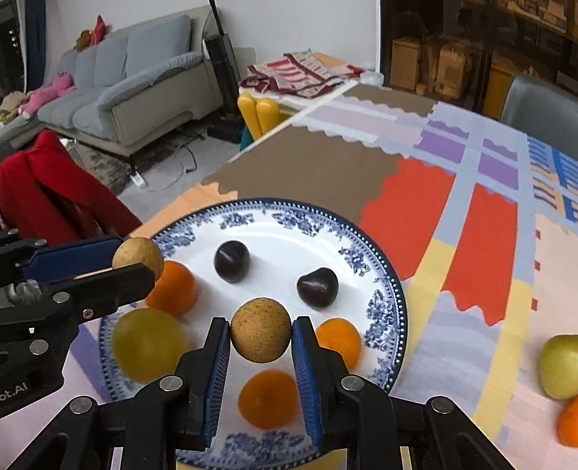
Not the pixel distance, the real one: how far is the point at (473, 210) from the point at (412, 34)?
roughly 1132 millimetres
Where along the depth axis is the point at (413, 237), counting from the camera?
roughly 257 millimetres
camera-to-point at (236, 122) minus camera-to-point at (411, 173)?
roughly 1580 millimetres
